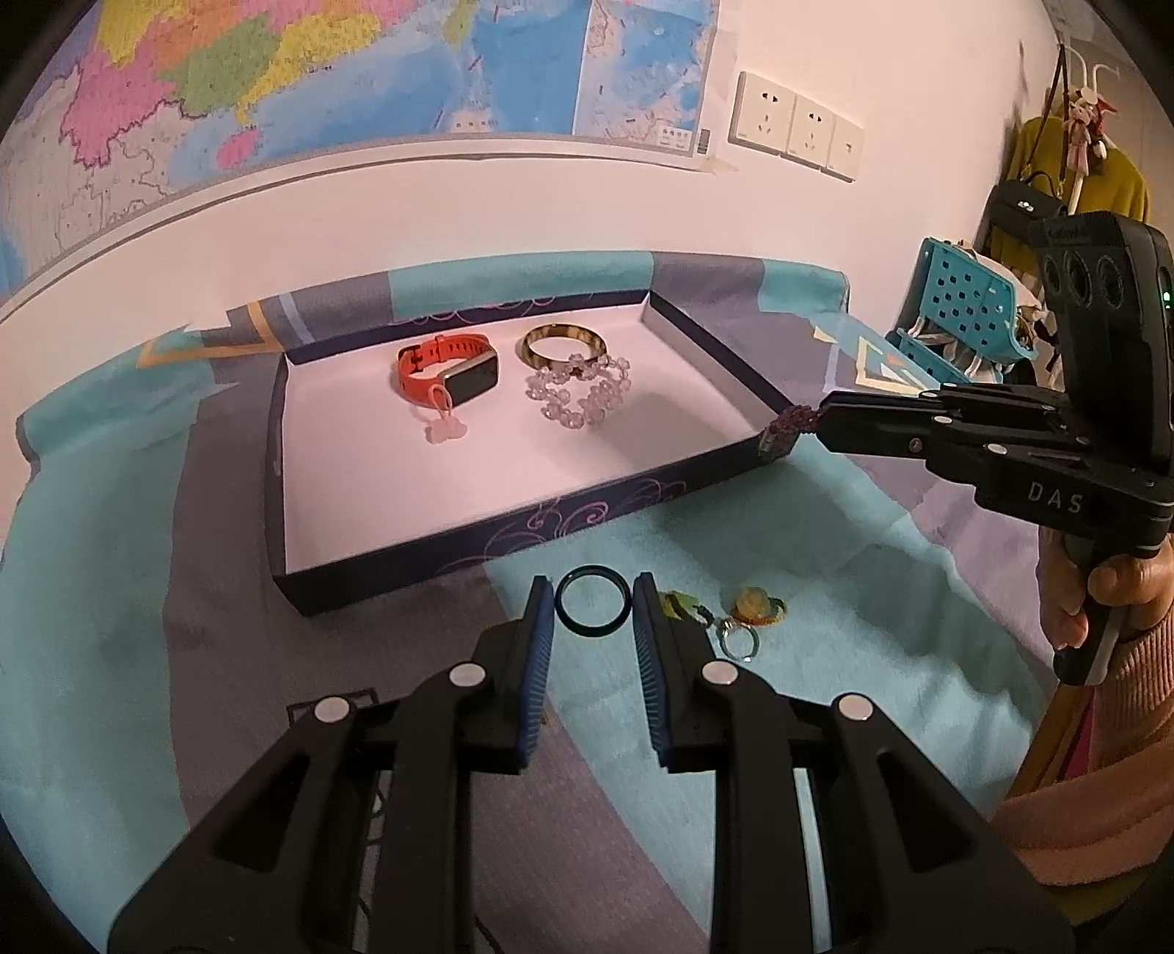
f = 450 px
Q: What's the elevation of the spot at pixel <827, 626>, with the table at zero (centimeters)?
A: Its height is 0.0 cm.
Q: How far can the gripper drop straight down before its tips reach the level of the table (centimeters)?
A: The drop is 5.4 cm.
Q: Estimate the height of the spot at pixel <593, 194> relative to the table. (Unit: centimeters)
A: It's 9.3 cm up.
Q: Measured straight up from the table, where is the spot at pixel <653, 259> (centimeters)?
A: Its height is 3.2 cm.
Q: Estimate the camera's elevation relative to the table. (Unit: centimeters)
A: The camera is at 17.1 cm.
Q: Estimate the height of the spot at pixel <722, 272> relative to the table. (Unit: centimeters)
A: It's 1.9 cm up.
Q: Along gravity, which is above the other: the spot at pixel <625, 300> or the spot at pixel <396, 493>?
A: The spot at pixel <625, 300> is higher.
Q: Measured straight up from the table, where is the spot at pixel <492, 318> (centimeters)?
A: It's 1.8 cm up.
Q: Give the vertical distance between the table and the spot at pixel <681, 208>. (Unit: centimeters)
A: It's 8.5 cm up.
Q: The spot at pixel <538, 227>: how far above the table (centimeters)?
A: It's 6.2 cm up.
